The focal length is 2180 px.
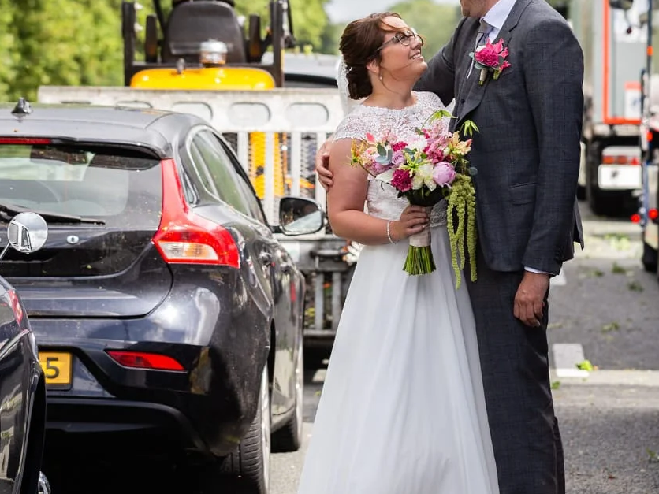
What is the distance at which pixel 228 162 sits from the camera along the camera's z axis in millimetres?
10057

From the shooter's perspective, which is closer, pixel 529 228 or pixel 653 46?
pixel 529 228

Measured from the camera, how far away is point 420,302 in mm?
7205

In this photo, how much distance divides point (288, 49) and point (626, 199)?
9.65 meters

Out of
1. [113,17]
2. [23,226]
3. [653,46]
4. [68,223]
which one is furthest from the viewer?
[113,17]

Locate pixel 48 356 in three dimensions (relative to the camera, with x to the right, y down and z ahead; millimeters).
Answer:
(-1055, 411, 8264)

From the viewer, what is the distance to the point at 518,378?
23.1ft

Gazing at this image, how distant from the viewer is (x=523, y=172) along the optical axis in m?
6.98

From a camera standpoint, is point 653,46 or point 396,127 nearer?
point 396,127

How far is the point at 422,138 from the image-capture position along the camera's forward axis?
23.2 feet

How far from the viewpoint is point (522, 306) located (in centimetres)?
695

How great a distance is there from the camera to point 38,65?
159 feet

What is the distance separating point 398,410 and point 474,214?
2.24ft

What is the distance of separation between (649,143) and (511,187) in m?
14.6

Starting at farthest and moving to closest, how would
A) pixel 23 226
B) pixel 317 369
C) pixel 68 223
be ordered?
pixel 317 369, pixel 68 223, pixel 23 226

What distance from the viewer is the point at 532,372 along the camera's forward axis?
7.04m

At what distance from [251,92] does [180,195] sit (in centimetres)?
685

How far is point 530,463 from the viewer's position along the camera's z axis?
6968 millimetres

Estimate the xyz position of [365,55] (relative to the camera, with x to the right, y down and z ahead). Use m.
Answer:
(0.12, -0.65, 7.36)

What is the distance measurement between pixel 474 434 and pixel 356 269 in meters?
0.69

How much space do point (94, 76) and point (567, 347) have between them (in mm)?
39978

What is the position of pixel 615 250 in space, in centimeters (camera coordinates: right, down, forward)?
(335, 5, 2549)

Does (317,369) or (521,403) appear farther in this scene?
(317,369)
